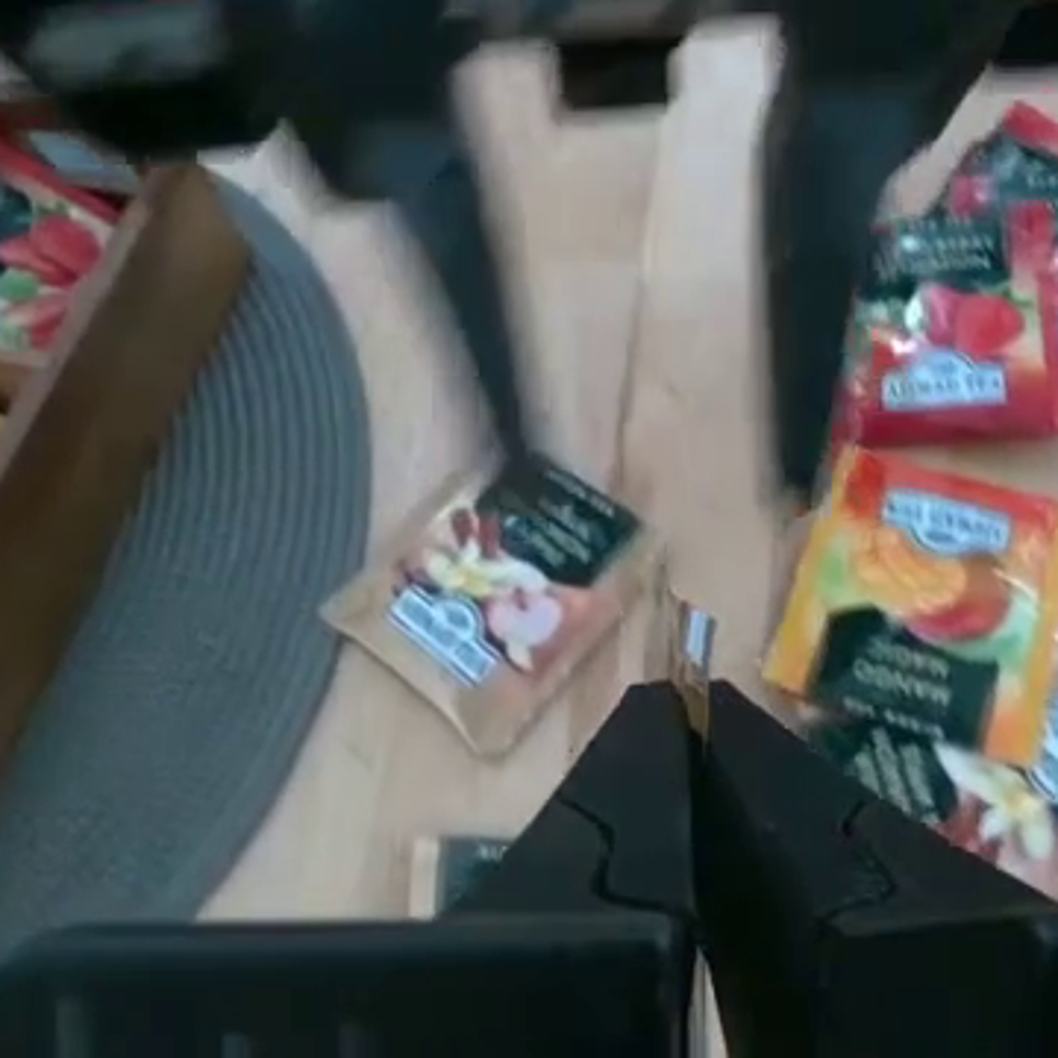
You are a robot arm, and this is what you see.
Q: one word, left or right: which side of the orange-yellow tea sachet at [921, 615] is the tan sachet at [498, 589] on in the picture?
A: left
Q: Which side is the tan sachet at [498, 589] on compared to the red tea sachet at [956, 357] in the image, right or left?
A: left
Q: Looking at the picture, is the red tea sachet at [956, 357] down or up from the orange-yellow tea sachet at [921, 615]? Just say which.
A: up
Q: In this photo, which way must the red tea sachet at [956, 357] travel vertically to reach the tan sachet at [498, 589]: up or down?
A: down
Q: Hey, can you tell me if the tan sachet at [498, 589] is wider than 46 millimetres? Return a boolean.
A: true
